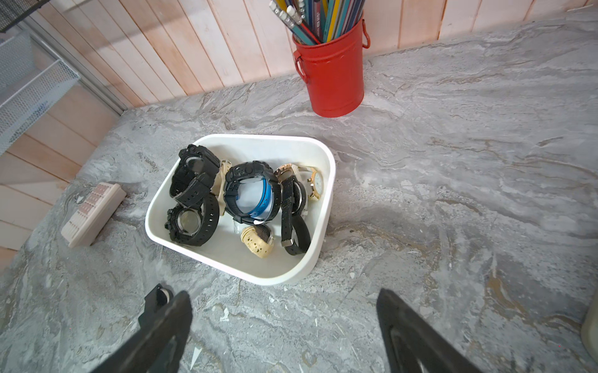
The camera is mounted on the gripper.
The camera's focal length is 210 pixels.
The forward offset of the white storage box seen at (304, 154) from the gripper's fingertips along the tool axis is 204 millimeters.
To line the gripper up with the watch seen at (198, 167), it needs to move 131 millimeters left.
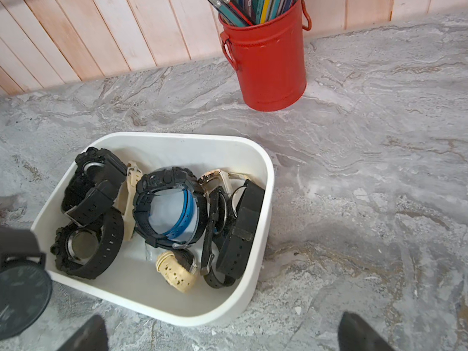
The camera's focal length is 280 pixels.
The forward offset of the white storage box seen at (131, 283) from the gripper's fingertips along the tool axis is 153 millimeters.
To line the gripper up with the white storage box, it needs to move 104 millimeters left.
